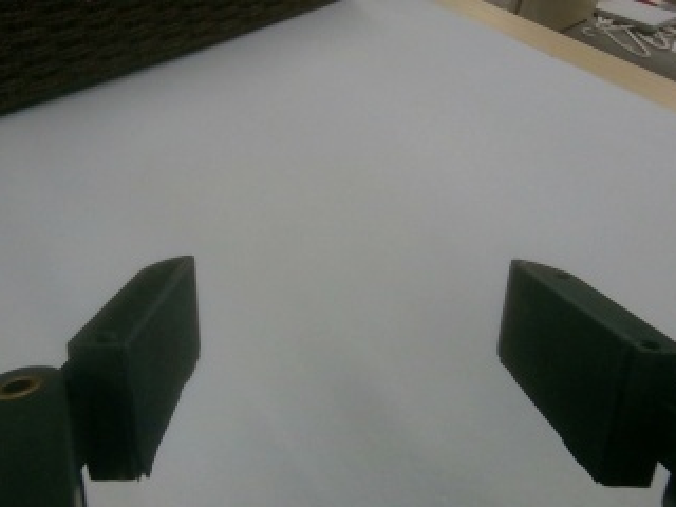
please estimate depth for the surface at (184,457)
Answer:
18.9 cm
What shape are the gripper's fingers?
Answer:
They are blocky and wedge-like, with angled tips.
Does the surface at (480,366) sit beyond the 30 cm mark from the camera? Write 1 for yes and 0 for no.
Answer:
0
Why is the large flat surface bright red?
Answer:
It isn't red; it's white or pale grey.
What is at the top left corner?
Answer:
It is a dark brown, woven-looking object, only partly in view.
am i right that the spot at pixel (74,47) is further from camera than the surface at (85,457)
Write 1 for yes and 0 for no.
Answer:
1
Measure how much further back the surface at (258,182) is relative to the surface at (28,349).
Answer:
8.5 cm
